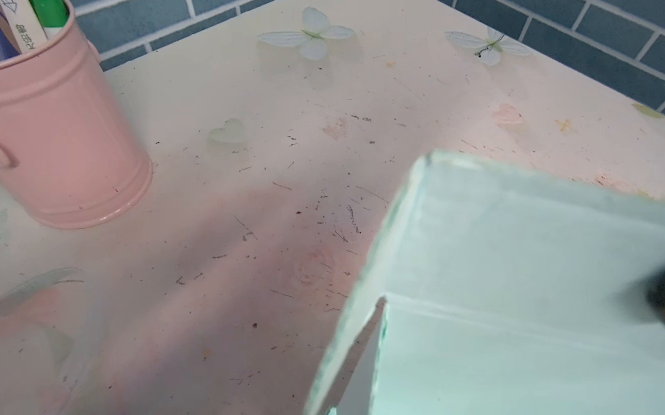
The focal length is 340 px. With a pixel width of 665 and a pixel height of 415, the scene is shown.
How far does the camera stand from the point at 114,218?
28.3 centimetres

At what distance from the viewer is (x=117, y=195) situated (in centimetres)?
27.6

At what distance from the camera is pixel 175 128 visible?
34.8 centimetres

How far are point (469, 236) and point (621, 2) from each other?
58.2cm

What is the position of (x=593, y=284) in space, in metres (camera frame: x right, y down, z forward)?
(0.052, 0.015, 0.062)

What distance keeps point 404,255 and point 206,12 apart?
485 millimetres

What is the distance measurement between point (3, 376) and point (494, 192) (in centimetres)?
29.4

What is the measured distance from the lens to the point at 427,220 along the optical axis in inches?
2.25

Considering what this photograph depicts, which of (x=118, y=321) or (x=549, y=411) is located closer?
(x=549, y=411)

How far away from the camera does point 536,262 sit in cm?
6.0

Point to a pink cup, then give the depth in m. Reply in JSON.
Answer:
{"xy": [27, 128], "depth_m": 0.215}

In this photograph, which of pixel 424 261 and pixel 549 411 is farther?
pixel 549 411

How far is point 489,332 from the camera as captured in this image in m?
0.081

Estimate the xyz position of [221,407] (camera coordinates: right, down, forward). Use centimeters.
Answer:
(-6.7, 11.5, 20.2)

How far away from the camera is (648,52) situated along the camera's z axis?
1.461ft

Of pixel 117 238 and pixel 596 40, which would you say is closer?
pixel 117 238

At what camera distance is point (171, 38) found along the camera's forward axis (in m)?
0.441

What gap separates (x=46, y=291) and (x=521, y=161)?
1.367 feet
